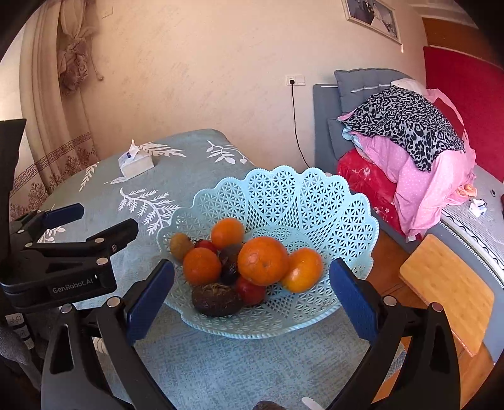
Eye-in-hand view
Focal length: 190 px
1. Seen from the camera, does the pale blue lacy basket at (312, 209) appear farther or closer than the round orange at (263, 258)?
farther
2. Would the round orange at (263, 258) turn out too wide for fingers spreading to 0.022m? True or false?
true
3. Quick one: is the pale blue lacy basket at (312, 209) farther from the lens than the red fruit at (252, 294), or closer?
farther
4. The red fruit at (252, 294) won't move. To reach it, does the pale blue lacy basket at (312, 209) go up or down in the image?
down
